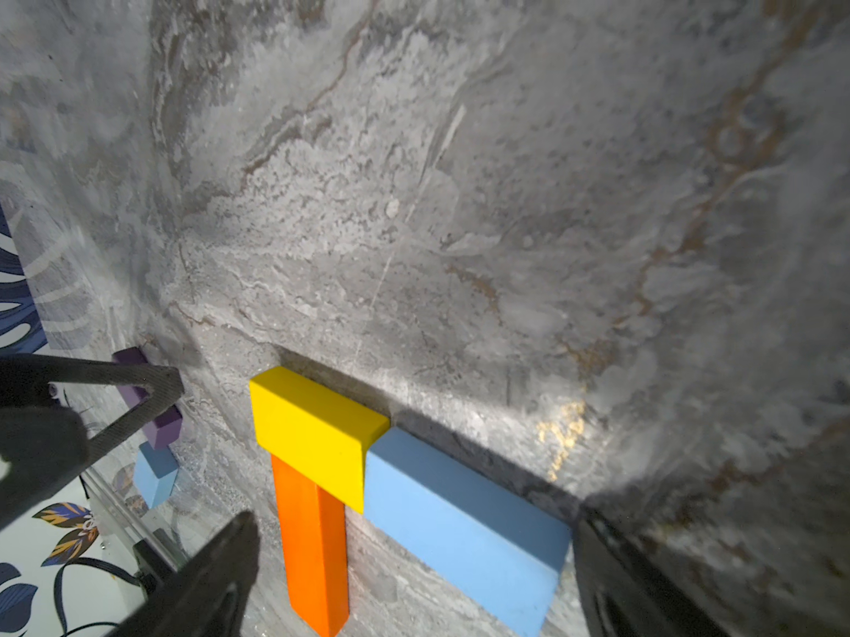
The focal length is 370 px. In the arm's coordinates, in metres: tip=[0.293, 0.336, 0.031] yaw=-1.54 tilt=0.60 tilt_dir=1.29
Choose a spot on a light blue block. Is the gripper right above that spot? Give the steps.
Light blue block: pixel (456, 514)
Spot straight below the gripper: (442, 508)
Offset right in the picture ≈ 0.004 m
Offset up in the picture ≈ 0.001 m
Picture right, in the arm's axes = (cos(yaw), sin(yaw)) = (cos(-1.54), sin(-1.54)) = (0.031, -1.000)
Picture up, in the arm's axes = (-sin(yaw), cos(yaw)) = (1.000, 0.031)
Move = offset right · picture right + offset up · picture up = 0.004 · (0.031, -1.000) + 0.001 · (1.000, 0.031) = (0.001, -0.004) m
Target = tip + move = (0.293, 0.336) + (0.001, -0.004) = (0.294, 0.332) m
Distance to move = √(0.001² + (-0.004)²) = 0.004 m
Lined up (within 0.02 m)? 0.004 < 0.02, so yes
